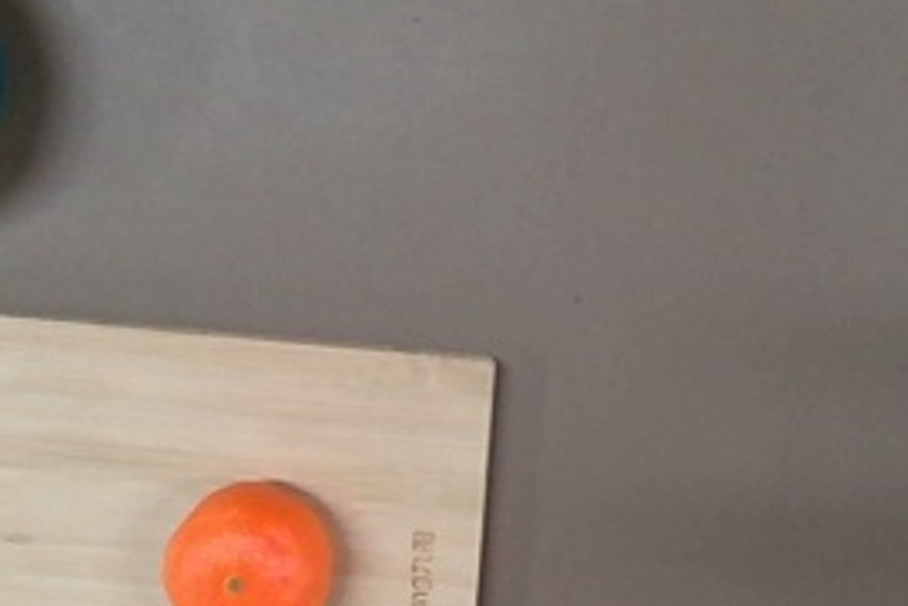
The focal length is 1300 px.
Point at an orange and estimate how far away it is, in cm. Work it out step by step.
Pixel: (252, 560)
Edges: (162, 565), (336, 565)
Size in pixels = 336 − 162 = 174 px
Actual size ≈ 7.6 cm
Depth = focal length × actual size ÷ size in pixels = 1300 × 7.6 ÷ 174 = 56.8 cm
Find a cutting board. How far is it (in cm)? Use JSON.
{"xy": [88, 430], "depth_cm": 61.6}
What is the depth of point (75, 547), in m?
0.626
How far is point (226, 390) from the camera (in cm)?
61.0
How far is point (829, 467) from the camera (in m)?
0.619
